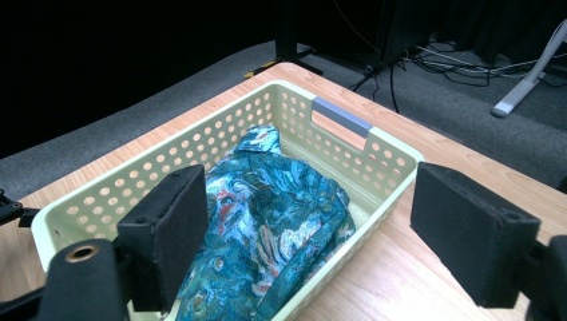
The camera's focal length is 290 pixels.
Query: What depth would a depth sensor at the camera report for pixel (420, 43)? Tell me briefly.
Result: About 72.4 inches.
Query: What is the Euclidean distance between the grey handle at (341, 117) and pixel (40, 169)? Tell me briefly.
Result: Looks like 57.1 inches.
Query: Estimate the distance between the camera and the grey handle at (341, 117). Tell me briefly.
Result: Depth: 12.6 inches.
Query: Report the point-to-point distance between pixel (87, 134) and pixel (420, 43). Tell me briefly.
Result: Roughly 77.4 inches in a straight line.
Query: Estimate the distance between the camera and pixel (316, 217). Tell me briefly.
Result: Roughly 11.0 inches from the viewpoint.
Query: Quick one: depth of pixel (419, 67)? Answer in a sentence.
Result: The camera is 69.0 inches from pixel (419, 67).
